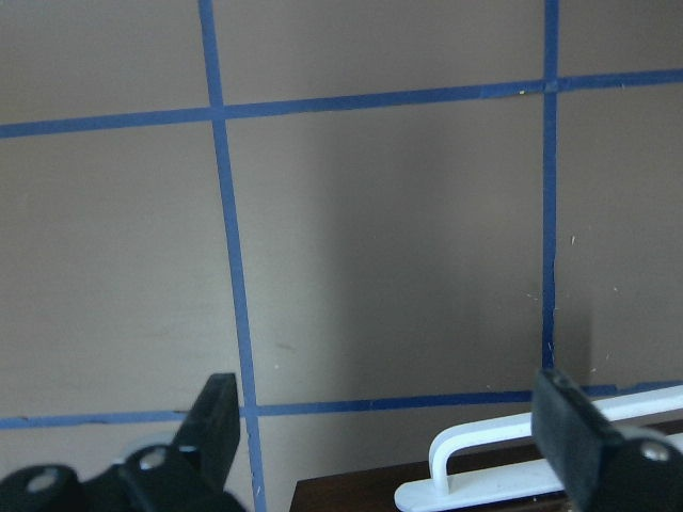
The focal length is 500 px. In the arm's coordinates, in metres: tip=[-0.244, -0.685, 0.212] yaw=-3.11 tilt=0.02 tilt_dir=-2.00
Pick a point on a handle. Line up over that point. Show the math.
Handle: pixel (534, 469)
Spot straight below the gripper: (368, 250)
Offset right in the image ≈ 0.085 m
Offset up in the image ≈ -0.098 m
Image right, in the arm's axes = (cos(yaw), sin(yaw)) = (cos(-3.11), sin(-3.11)) = (-1.000, -0.032)
Image up, in the arm's axes = (-sin(yaw), cos(yaw)) = (0.032, -1.000)
Move = offset right × image right + offset up × image up = 0.085 × (-1.000, -0.032) + (-0.098) × (0.032, -1.000) = (-0.088, 0.095) m
Target = tip + move = (-0.244, -0.685) + (-0.088, 0.095) = (-0.332, -0.590) m
Length of the move = √((-0.088)² + 0.095²) = 0.129 m
Lined up to begin with (within 0.02 m)? 0.129 ≥ 0.02, so no
